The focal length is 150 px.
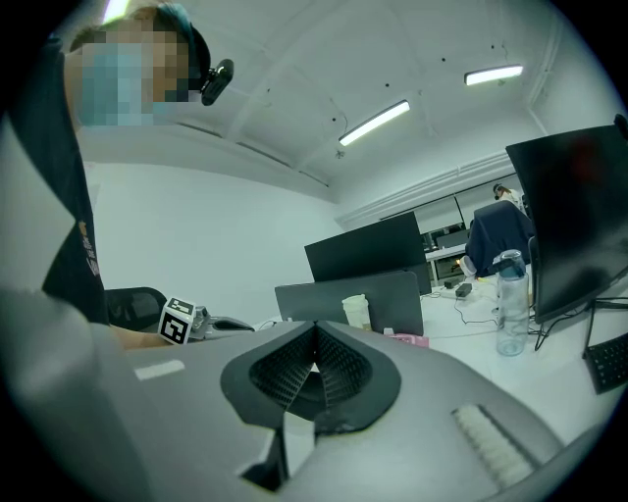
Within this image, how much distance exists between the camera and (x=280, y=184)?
104.98 inches

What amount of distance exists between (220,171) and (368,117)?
2641mm

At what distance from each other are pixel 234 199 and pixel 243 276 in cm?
107.5

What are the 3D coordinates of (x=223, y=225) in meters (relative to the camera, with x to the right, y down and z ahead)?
(-1.155, -0.283, 1.650)

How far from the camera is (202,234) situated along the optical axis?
4.727 ft

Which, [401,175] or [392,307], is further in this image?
[401,175]

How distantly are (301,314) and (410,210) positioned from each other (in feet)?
10.97

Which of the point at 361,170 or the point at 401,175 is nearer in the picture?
the point at 401,175

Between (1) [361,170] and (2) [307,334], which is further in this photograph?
(1) [361,170]

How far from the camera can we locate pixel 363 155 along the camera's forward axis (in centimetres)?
309.8

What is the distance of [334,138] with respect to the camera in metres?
2.40

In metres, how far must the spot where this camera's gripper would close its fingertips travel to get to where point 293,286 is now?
0.72

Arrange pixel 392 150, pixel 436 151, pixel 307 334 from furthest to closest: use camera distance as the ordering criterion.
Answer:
pixel 392 150, pixel 436 151, pixel 307 334

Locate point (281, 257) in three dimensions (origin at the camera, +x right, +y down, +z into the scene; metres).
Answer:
(-0.524, 0.127, 2.148)

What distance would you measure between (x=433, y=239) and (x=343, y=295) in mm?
3245

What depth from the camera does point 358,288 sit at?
1.808 ft

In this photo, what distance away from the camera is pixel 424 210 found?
278.2 cm

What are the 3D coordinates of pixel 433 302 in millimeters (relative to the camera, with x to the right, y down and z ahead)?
(614, 284, 640)

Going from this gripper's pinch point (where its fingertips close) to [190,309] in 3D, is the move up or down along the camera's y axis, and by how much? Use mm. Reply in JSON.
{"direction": "down", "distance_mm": 73}

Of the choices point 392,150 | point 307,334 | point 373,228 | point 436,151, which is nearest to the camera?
point 307,334

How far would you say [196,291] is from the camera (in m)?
1.26

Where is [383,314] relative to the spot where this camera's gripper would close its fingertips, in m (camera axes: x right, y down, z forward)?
(0.247, 0.184, 0.379)

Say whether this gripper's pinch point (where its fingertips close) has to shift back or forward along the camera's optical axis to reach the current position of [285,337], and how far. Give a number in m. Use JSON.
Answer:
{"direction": "back", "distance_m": 0.026}

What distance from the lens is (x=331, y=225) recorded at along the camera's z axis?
3.39 metres

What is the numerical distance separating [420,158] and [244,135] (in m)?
3.46

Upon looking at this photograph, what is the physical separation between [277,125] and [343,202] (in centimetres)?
233.8

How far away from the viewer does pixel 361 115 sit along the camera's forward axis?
6.723 ft
